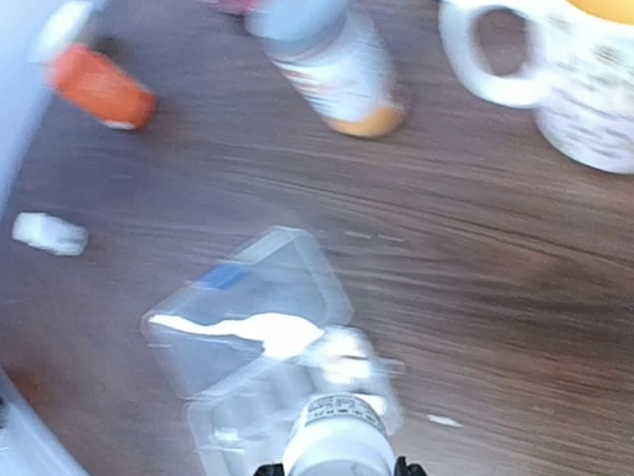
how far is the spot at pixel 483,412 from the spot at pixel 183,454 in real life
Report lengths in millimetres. 214
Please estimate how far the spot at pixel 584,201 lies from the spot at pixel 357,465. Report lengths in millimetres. 206
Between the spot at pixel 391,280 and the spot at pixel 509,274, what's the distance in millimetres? 70
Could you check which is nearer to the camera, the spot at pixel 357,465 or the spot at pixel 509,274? spot at pixel 357,465
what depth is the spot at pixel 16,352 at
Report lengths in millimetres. 445
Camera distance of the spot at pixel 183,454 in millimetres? 286
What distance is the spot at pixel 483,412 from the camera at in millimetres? 208
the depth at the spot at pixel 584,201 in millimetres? 216
